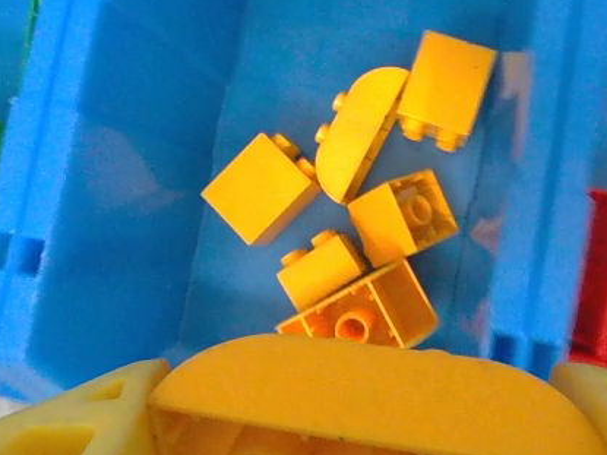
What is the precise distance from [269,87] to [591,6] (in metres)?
0.165

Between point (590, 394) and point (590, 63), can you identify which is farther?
point (590, 63)

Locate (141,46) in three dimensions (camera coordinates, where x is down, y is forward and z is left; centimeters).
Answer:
(-6.5, 20.6, 5.8)

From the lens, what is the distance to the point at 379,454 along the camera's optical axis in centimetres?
7.3

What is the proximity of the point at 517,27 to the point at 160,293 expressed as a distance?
18.2 cm

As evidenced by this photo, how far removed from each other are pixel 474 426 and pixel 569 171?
0.349ft

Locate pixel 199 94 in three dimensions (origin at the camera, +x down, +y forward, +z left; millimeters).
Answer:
(-60, 258, 46)

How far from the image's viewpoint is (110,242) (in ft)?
0.702

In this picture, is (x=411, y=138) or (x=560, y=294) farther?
(x=411, y=138)

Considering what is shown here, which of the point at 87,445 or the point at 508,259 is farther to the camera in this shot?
the point at 508,259

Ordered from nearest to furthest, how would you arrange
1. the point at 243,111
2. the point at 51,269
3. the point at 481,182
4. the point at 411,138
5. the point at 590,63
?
1. the point at 590,63
2. the point at 51,269
3. the point at 481,182
4. the point at 411,138
5. the point at 243,111

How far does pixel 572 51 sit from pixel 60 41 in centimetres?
15.6

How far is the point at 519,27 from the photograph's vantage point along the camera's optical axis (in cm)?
18.6

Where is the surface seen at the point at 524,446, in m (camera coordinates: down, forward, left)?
(0.025, 0.066, -0.026)

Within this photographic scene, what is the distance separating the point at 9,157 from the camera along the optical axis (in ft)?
0.612

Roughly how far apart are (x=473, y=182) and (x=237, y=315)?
0.129 metres

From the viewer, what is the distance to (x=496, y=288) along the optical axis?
0.155 meters

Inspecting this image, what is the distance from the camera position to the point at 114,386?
83 millimetres

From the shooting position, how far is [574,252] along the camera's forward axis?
15.1 cm

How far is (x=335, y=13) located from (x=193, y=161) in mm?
100

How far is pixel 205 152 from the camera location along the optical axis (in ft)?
0.903

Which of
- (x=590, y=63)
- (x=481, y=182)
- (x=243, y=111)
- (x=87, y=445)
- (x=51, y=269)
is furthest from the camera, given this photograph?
(x=243, y=111)

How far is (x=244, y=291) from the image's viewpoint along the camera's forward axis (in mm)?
283
